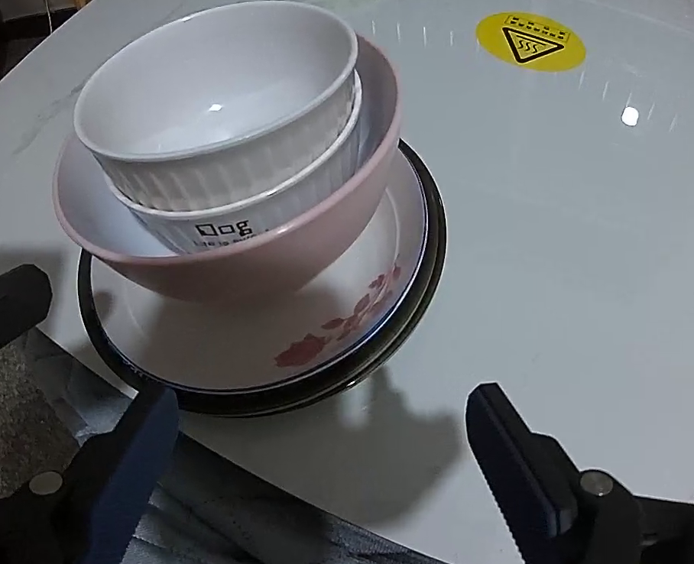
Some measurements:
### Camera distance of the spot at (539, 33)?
347 millimetres.

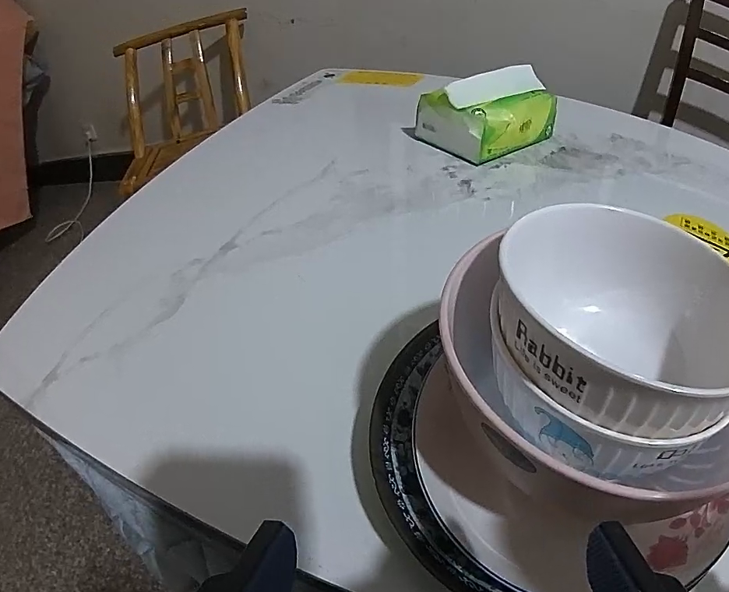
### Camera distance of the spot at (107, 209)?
1762 millimetres.

